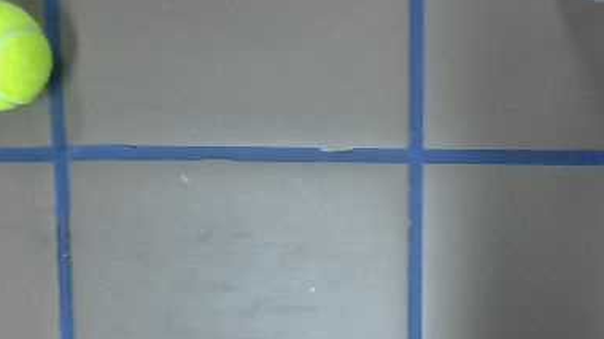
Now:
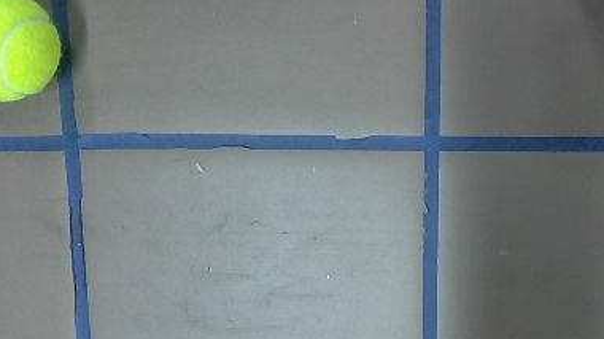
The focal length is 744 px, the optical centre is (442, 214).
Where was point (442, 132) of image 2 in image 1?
[426, 145]
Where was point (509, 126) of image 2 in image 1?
[493, 138]
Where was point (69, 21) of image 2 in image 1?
[61, 34]
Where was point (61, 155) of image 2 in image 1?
[50, 166]
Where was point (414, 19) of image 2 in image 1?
[399, 33]
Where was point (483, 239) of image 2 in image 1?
[468, 252]
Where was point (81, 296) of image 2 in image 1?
[67, 308]
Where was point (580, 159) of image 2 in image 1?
[565, 172]
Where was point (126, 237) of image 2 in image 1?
[112, 248]
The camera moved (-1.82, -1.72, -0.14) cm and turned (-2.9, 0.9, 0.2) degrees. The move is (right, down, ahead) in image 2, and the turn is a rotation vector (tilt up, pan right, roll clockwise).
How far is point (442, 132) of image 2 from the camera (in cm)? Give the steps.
Match in image 1: (426, 145)
Lens distortion: small
Without the rotation = (426, 145) rotated by (2.9, -0.9, -0.2) degrees = (414, 107)
Shift in x = 414 - 442 = -28 px
Pixels from centre = 414 - 442 = -28 px
Depth = (focal length * move right - pixels from centre * move ahead) / shift = (744 * (-1.82) - (-28) * (-0.14)) / (-28) = (-1354.08 - 3.92) / (-28) = -1358 / (-28) = 48.5 cm
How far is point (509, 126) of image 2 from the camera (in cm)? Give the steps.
Match in image 1: (493, 138)
Lens distortion: small
Without the rotation = (493, 138) rotated by (2.9, -0.9, -0.2) degrees = (481, 100)
Shift in x = 481 - 509 = -28 px
Pixels from centre = 481 - 442 = 39 px
Depth = (focal length * move right - pixels from centre * move ahead) / shift = (744 * (-1.82) - 39 * (-0.14)) / (-28) = (-1354.08 - (-5.46)) / (-28) = -1348.62 / (-28) = 48.2 cm
